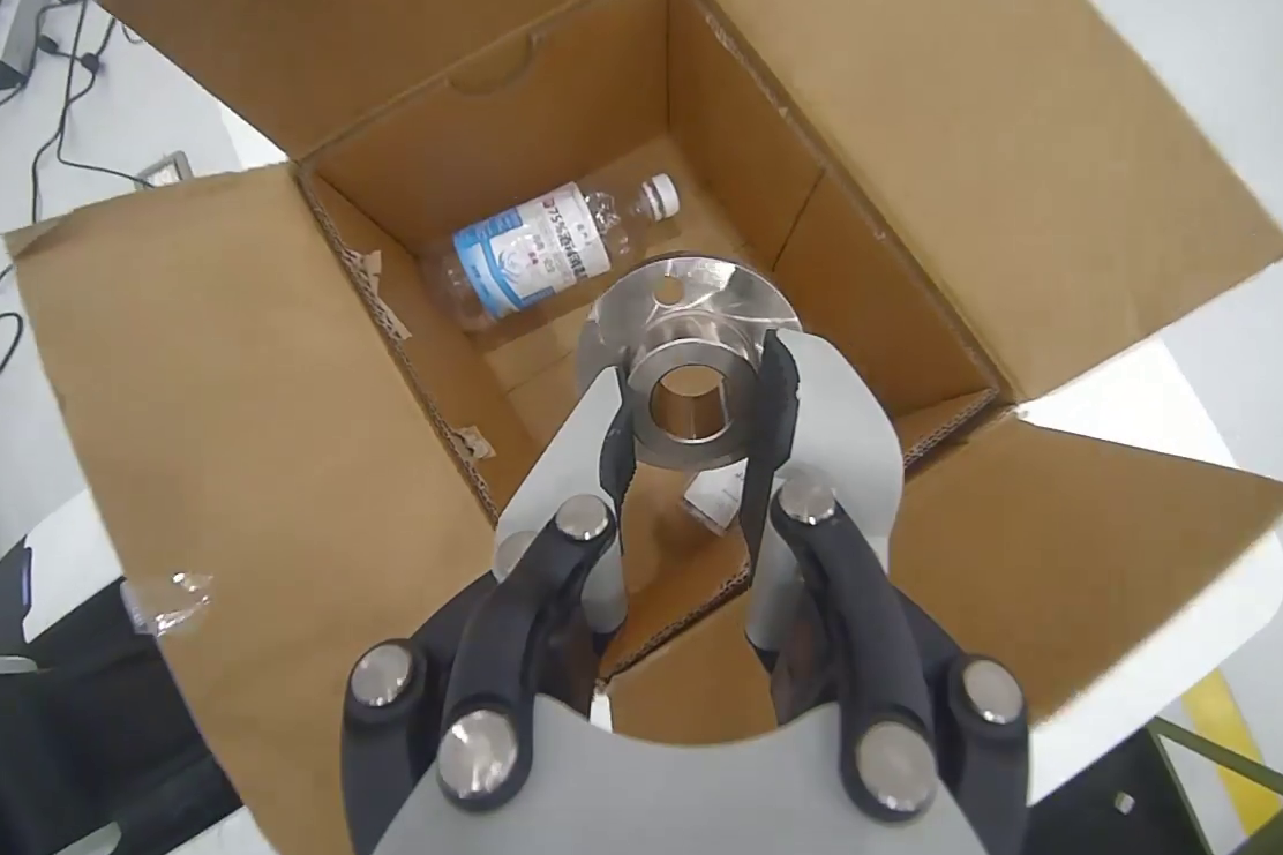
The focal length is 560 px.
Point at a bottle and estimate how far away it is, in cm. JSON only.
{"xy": [532, 250], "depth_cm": 36.2}
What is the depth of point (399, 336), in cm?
26.6
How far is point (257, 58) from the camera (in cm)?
21.3
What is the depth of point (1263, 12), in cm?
124.7
